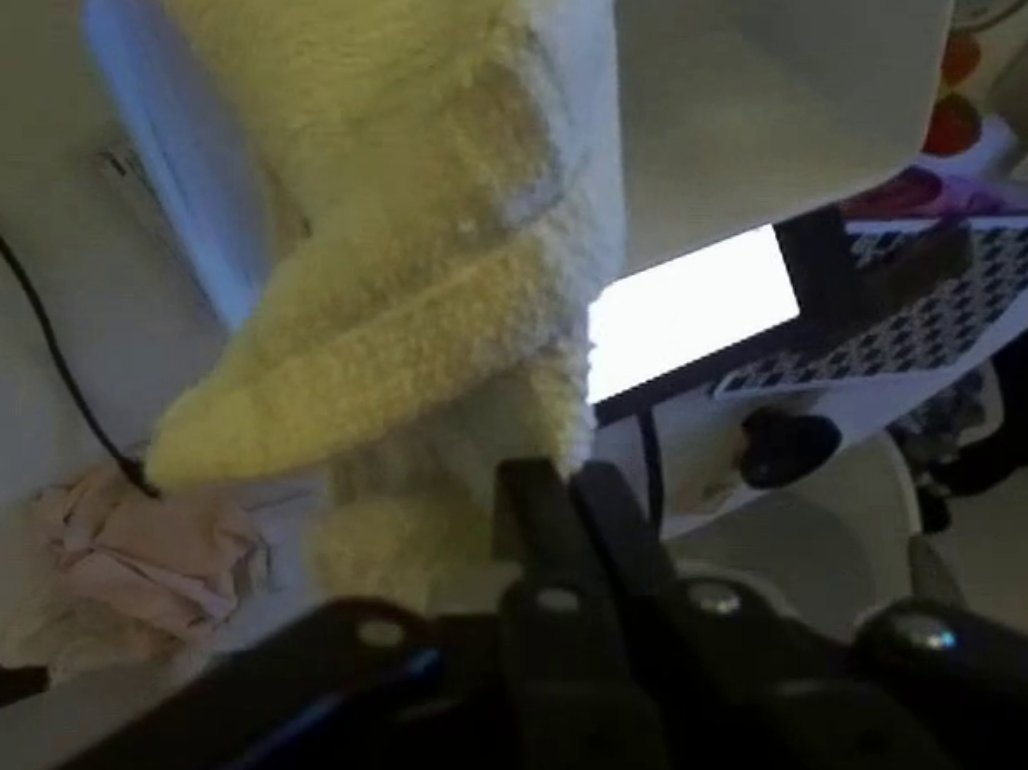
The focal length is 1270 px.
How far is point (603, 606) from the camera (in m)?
0.13
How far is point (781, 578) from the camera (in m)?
2.00
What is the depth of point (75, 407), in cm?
90.7
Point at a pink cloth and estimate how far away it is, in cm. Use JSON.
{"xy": [154, 556], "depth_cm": 98.1}
